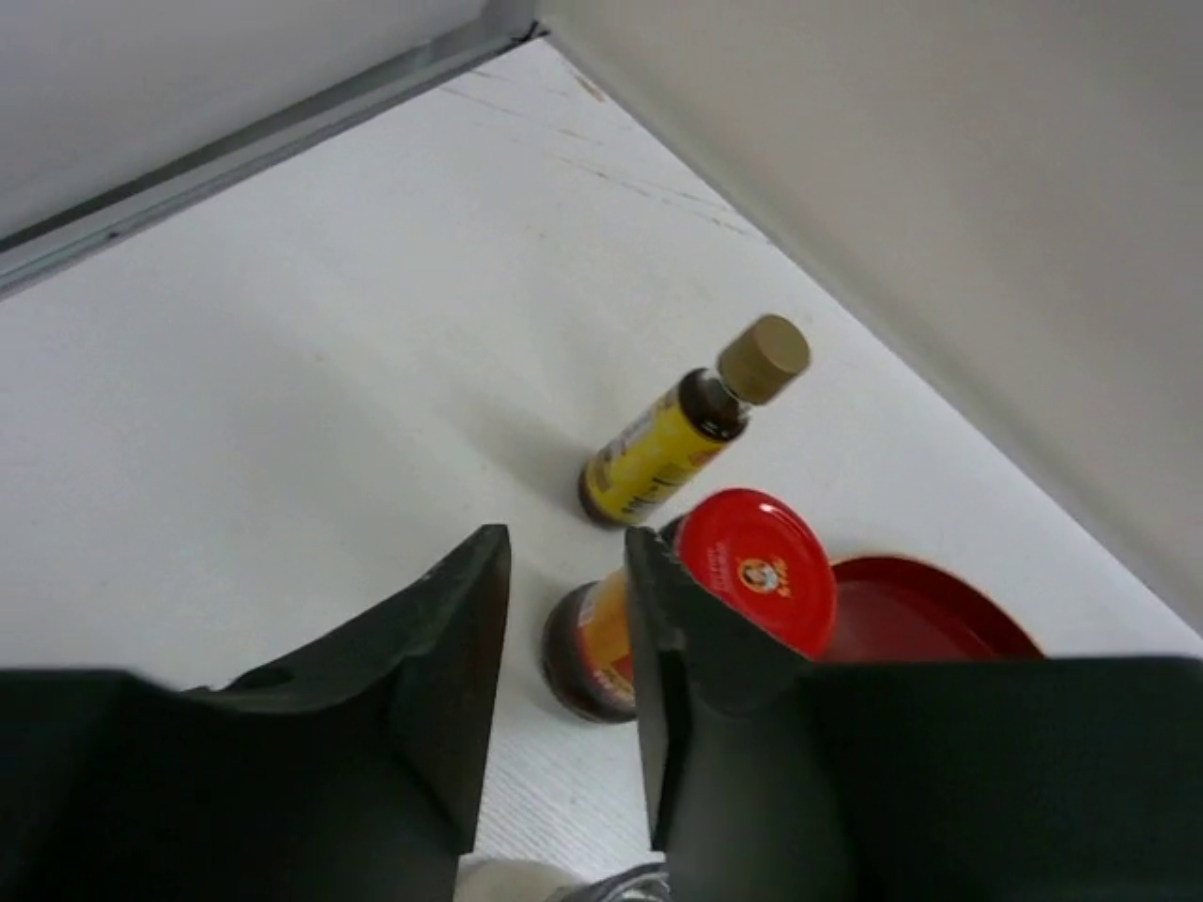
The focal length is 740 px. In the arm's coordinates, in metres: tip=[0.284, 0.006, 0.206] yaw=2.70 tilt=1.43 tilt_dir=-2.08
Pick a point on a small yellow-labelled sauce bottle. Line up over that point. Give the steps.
Small yellow-labelled sauce bottle: pixel (703, 412)
Going straight down, the gripper lands at: (357, 719)
Error right in the picture ≈ 0.103 m
Error up in the picture ≈ 0.115 m
Picture right, in the arm's axes = (cos(yaw), sin(yaw)) = (cos(2.70), sin(2.70)) = (-0.904, 0.427)
Picture up, in the arm's axes = (-sin(yaw), cos(yaw)) = (-0.427, -0.904)
Move = error right × picture right + error up × picture up = 0.103 × (-0.904, 0.427) + 0.115 × (-0.427, -0.904) = (-0.142, -0.060) m
New position = tip + move = (0.284, 0.006) + (-0.142, -0.060) = (0.142, -0.054) m
Distance to move = √((-0.142)² + (-0.060)²) = 0.154 m
Lined up already (within 0.02 m)? 0.154 ≥ 0.02, so no
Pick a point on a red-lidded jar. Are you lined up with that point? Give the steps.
Red-lidded jar: pixel (745, 545)
Going straight down, the gripper lands at: (357, 719)
Error right in the picture ≈ 0.097 m
Error up in the picture ≈ 0.043 m
Picture right, in the arm's axes = (cos(yaw), sin(yaw)) = (cos(2.70), sin(2.70)) = (-0.904, 0.427)
Picture up, in the arm's axes = (-sin(yaw), cos(yaw)) = (-0.427, -0.904)
Move = error right × picture right + error up × picture up = 0.097 × (-0.904, 0.427) + 0.043 × (-0.427, -0.904) = (-0.106, 0.003) m
New position = tip + move = (0.284, 0.006) + (-0.106, 0.003) = (0.178, 0.009) m
Distance to move = √((-0.106)² + 0.003²) = 0.106 m
Lined up (within 0.02 m)? 0.106 ≥ 0.02, so no
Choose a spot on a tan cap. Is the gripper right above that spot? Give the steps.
Tan cap: pixel (765, 357)
Going straight down, the gripper lands at: (357, 719)
Error right in the picture ≈ 0.103 m
Error up in the picture ≈ 0.115 m
Picture right, in the arm's axes = (cos(yaw), sin(yaw)) = (cos(2.70), sin(2.70)) = (-0.904, 0.427)
Picture up, in the arm's axes = (-sin(yaw), cos(yaw)) = (-0.427, -0.904)
Move = error right × picture right + error up × picture up = 0.103 × (-0.904, 0.427) + 0.115 × (-0.427, -0.904) = (-0.142, -0.060) m
New position = tip + move = (0.284, 0.006) + (-0.142, -0.060) = (0.142, -0.054) m
Distance to move = √((-0.142)² + (-0.060)²) = 0.154 m
Lined up (within 0.02 m)? 0.154 ≥ 0.02, so no
